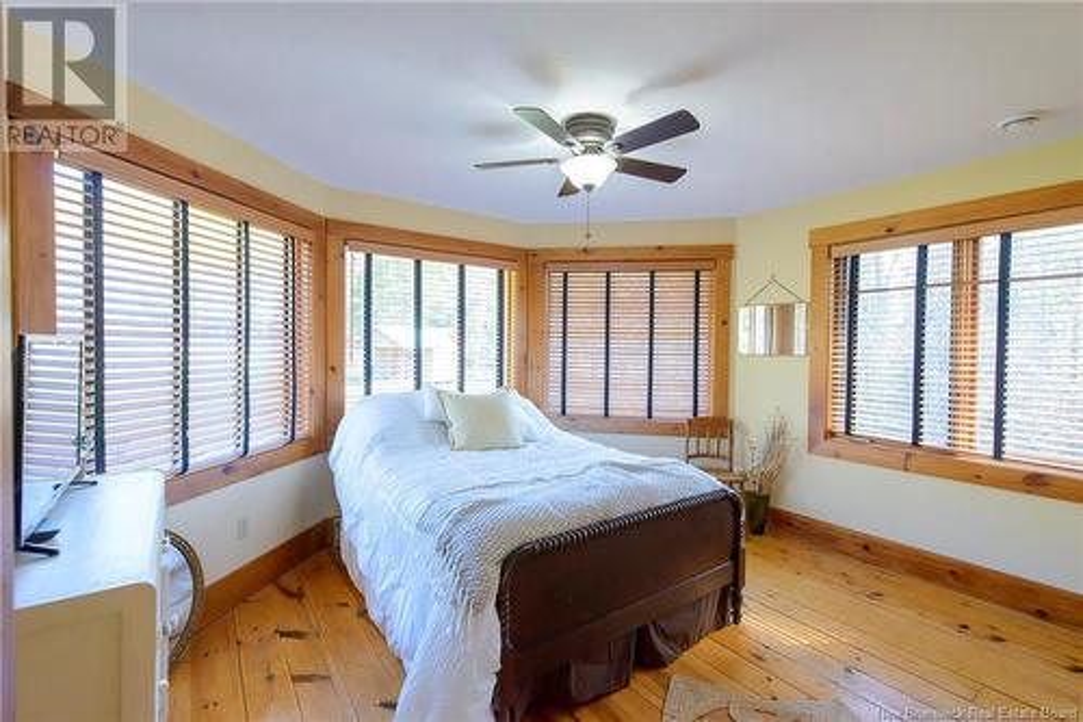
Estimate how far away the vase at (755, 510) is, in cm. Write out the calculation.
Opposite edges: (757, 492), (755, 535)
Physical size ~ 31.2 cm
Size in the image = sqrt((757 - 755)**2 + (535 - 492)**2) = 43 px
Focal length ~ 540 px
Distance from the camera = focal length * physical size / size in the image = 540 * 31.2 / 43 = 391.8 cm
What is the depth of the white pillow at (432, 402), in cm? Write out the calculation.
Opposite edges: (431, 386), (436, 422)
Physical size ~ 22.9 cm
Size in the image = sqrt((436 - 431)**2 + (422 - 386)**2) = 36 px
Distance from the camera = focal length * physical size / size in the image = 540 * 22.9 / 36 = 343.5 cm
